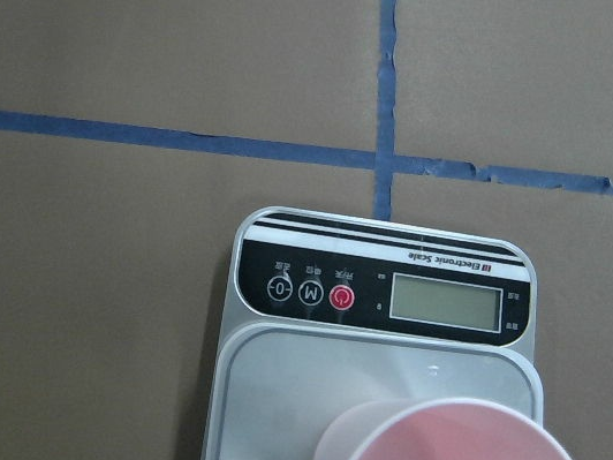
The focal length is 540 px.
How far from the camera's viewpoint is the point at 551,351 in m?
0.287

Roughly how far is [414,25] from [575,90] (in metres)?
0.101

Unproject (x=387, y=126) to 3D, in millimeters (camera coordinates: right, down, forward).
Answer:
(44, -56, 293)

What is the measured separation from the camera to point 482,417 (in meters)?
0.208

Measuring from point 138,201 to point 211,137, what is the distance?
50 millimetres

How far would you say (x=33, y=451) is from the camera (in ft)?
0.797

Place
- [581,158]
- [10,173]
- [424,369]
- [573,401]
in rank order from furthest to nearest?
[581,158]
[573,401]
[10,173]
[424,369]

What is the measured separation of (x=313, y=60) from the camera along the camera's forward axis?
0.961 feet

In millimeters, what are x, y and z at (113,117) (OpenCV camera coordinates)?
(-99, -58, 273)

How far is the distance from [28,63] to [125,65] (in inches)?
1.90

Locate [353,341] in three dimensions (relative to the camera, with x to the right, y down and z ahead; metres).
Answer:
(0.021, 0.049, 0.237)

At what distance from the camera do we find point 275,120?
0.285 meters

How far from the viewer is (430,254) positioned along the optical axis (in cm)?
26.2

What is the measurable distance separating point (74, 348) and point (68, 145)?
3.97 inches

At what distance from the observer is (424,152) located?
294 millimetres

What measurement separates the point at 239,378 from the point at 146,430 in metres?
0.060

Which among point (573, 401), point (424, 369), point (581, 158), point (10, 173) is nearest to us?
point (424, 369)

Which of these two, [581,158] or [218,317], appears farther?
[581,158]

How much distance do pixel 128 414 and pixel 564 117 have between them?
0.926 feet

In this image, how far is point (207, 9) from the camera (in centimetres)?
28.9

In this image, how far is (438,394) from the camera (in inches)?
9.44

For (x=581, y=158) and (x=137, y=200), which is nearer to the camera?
(x=137, y=200)

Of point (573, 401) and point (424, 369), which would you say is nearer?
point (424, 369)
